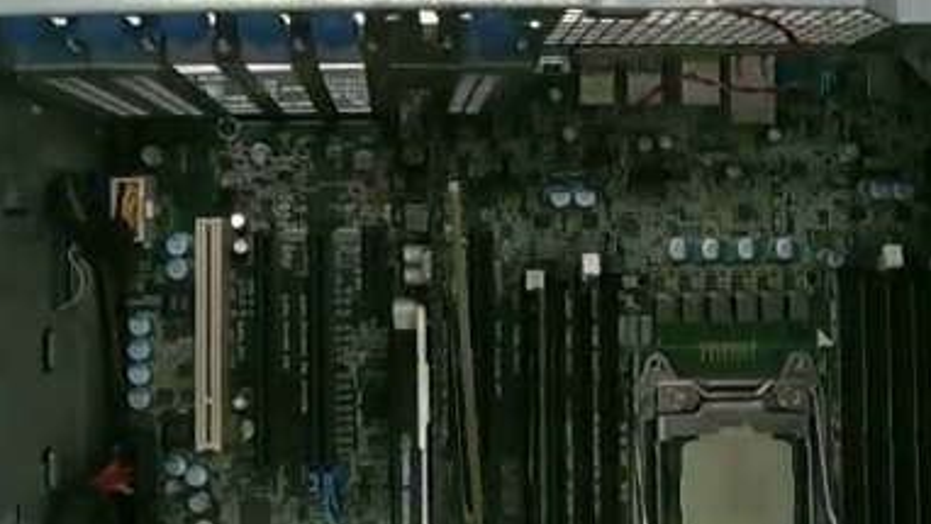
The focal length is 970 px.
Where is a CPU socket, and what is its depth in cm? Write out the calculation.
Pixel: (737, 488)
Edge pixels: (643, 480), (828, 477)
Span in the image = sqrt((828 - 643)^2 + (480 - 477)^2) = 185 px
Physical span: about 7.2 cm
Distance from the camera = focal length * physical span / span in the image = 970 * 7.2 / 185 = 37.8 cm
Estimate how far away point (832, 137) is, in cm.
37.9
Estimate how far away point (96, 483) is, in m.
0.318
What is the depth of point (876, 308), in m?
0.373
